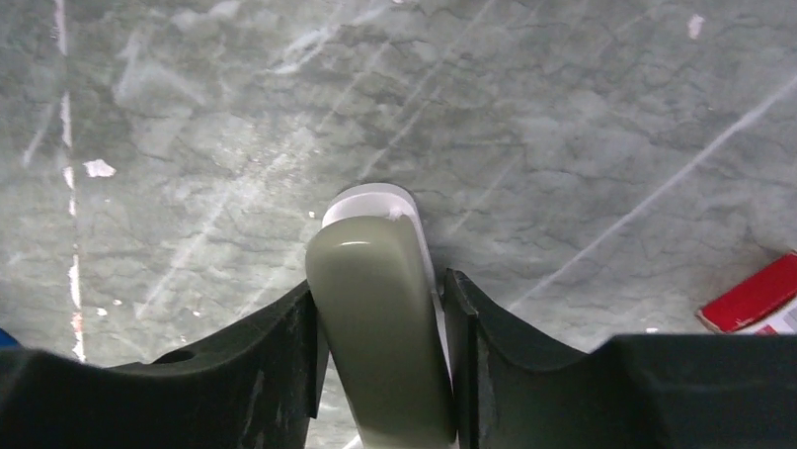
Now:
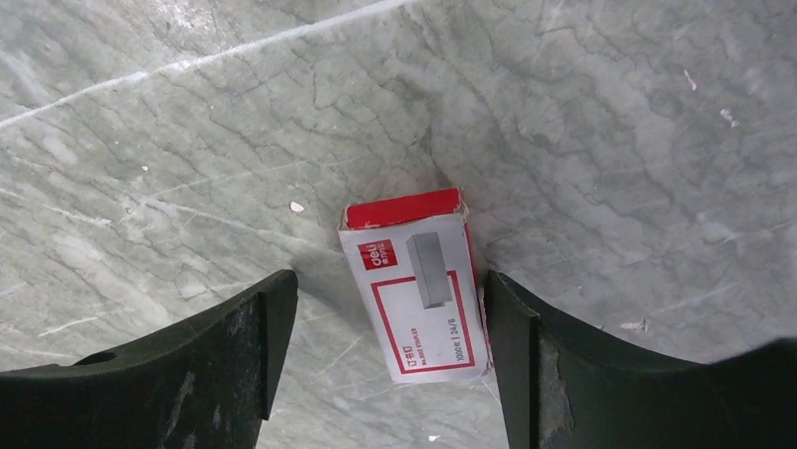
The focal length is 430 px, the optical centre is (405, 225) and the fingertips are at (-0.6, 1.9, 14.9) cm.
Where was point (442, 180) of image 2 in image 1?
[773, 254]
